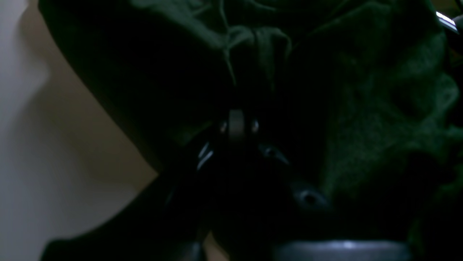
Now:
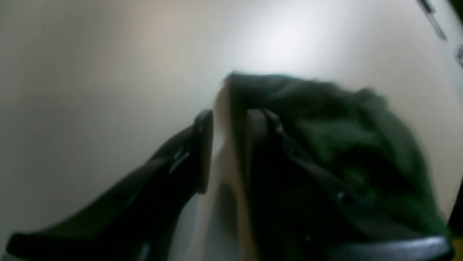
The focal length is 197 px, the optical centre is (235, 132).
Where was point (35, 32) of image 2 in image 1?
out of view
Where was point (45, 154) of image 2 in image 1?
out of view
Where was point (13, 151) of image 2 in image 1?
out of view
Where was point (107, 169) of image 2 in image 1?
out of view
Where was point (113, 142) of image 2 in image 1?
out of view
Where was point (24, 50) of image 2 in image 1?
out of view
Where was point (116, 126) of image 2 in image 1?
out of view
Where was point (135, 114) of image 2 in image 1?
out of view
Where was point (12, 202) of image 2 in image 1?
out of view
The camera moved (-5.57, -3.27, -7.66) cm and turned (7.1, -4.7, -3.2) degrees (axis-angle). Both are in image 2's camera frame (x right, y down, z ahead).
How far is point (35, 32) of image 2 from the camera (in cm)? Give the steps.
In image 1: out of view, so can't triangulate
Depth by eye ≈ 12.9 cm
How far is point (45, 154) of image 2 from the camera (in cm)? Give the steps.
In image 1: out of view, so can't triangulate
Depth by eye ≈ 11.4 cm
